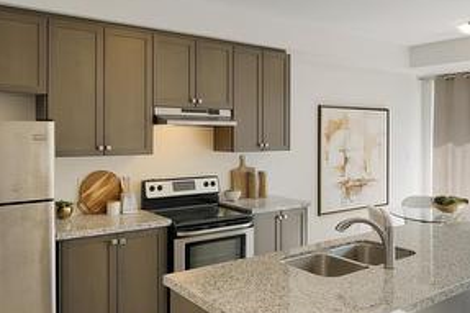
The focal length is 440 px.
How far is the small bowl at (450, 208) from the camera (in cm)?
414.8
